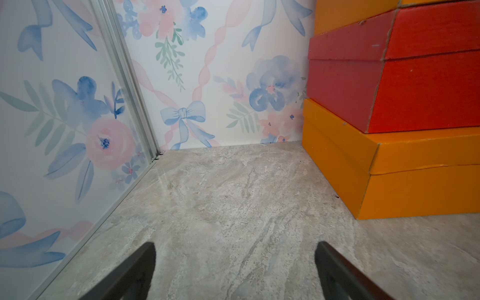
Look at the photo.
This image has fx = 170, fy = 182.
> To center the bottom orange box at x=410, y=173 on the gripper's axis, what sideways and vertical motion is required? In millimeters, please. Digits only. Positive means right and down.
217, 27
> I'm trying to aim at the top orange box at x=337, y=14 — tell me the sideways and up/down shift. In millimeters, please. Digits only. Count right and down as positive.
150, -148
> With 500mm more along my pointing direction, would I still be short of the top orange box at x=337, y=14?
No.
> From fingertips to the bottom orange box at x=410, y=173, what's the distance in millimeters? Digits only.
246
